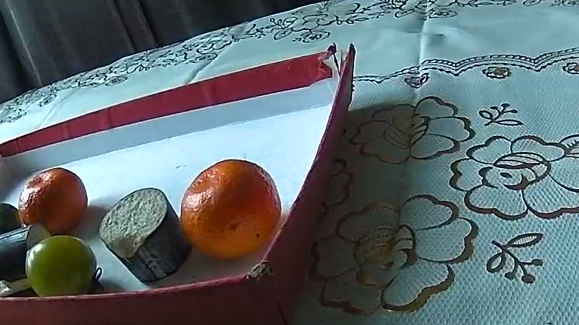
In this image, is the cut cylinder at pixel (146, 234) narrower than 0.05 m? Yes.
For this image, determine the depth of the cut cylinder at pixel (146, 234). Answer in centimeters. ~21.8 cm.
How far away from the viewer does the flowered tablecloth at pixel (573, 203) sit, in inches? ~7.5 in.
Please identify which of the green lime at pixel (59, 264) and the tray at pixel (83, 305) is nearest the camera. The tray.
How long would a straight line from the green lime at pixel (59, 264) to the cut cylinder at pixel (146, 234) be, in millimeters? ~49 mm.
